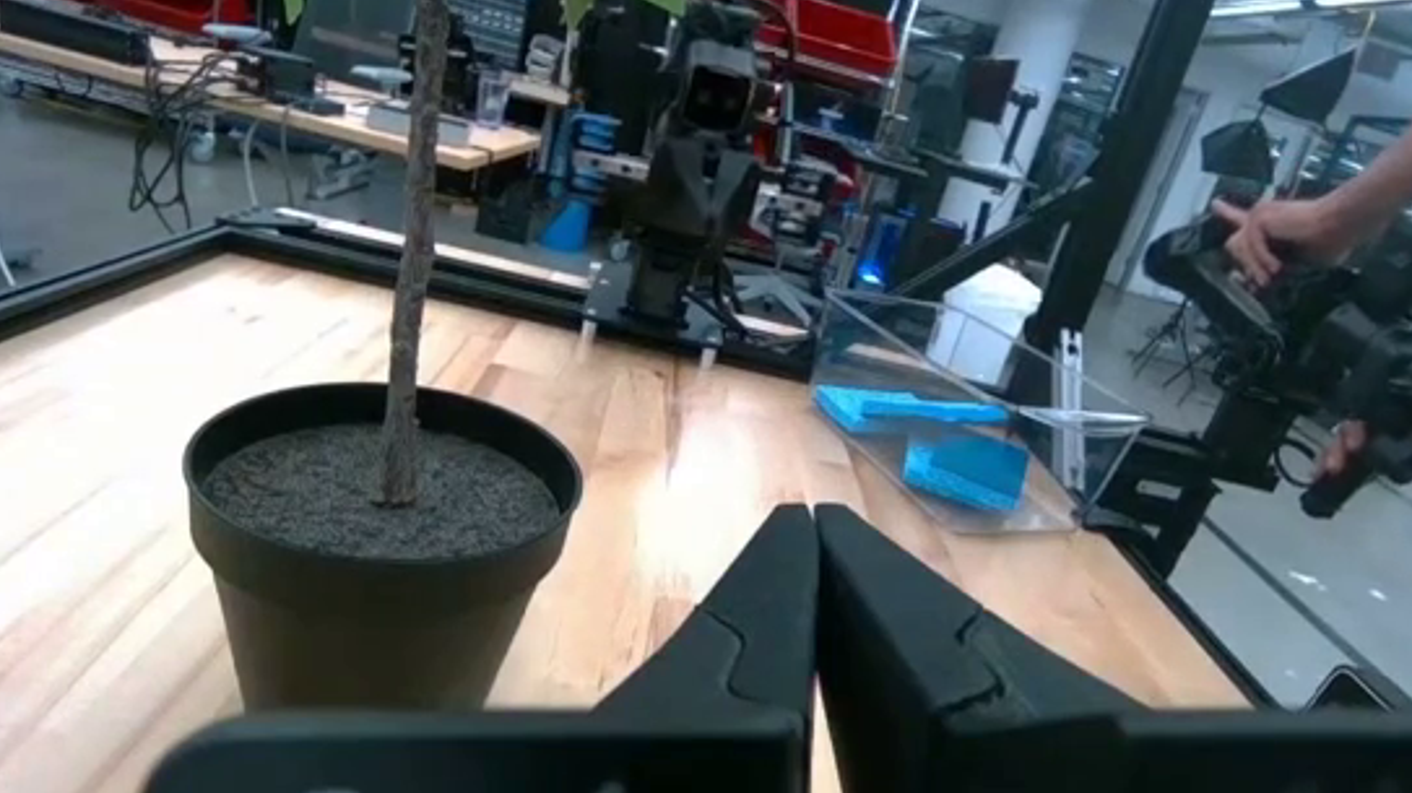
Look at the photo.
The direct distance between the blue sponge at column 968, row 469 and the plant pot at column 360, row 630 works out to 18 in.
The actual length of the blue sponge at column 968, row 469 is close to 3 in.
Depth-wise, of the plant pot and the blue sponge at column 968, row 469, the nearer is the plant pot.
